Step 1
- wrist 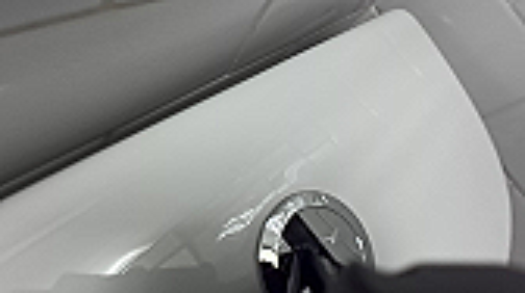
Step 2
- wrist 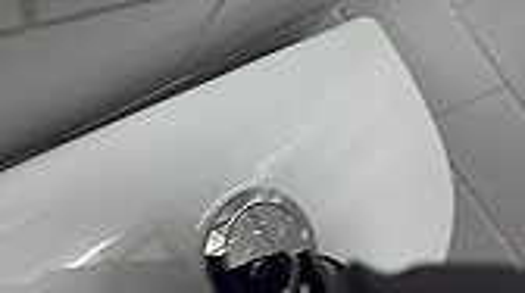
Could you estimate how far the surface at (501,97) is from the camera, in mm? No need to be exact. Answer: 246mm.
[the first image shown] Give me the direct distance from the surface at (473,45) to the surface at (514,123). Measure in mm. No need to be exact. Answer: It comes to 80mm.
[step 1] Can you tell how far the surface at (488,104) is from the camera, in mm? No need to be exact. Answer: 257mm from the camera.
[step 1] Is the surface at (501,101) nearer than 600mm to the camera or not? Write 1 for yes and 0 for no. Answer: 1
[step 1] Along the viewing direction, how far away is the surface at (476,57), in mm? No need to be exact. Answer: I'd estimate 247mm.
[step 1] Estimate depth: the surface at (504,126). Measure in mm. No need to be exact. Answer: About 257mm from the camera.
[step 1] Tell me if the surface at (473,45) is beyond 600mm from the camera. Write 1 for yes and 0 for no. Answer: 0
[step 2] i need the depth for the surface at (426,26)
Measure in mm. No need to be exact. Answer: Its depth is about 256mm.
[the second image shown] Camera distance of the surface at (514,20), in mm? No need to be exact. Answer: The depth is 218mm.
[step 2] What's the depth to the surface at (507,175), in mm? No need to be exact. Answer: Maybe 272mm.
